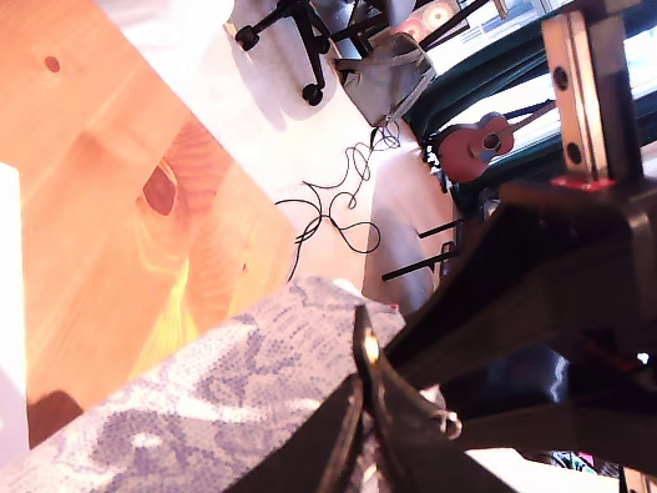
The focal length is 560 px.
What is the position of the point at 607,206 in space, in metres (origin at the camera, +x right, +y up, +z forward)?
(0.067, 0.010, 0.133)

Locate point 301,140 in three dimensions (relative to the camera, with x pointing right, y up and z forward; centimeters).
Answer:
(-10.9, 42.2, 227.0)

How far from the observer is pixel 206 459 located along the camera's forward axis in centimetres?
15.6

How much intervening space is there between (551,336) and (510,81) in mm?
3384

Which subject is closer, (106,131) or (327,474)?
(327,474)

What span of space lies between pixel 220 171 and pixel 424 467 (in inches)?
14.68

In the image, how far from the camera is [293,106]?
7.592 ft

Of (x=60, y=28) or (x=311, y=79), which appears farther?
(x=311, y=79)

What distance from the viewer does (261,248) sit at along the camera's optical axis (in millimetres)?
443

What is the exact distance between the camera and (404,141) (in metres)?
3.340

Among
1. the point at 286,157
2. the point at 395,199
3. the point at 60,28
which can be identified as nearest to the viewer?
the point at 60,28

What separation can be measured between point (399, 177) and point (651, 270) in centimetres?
297.4

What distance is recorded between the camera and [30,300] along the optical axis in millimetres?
275

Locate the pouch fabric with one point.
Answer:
(191, 412)

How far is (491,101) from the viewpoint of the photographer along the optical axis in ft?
11.613

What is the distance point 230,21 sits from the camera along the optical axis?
82.91 inches

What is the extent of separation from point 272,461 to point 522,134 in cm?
376.2

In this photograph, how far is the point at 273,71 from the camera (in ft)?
7.438
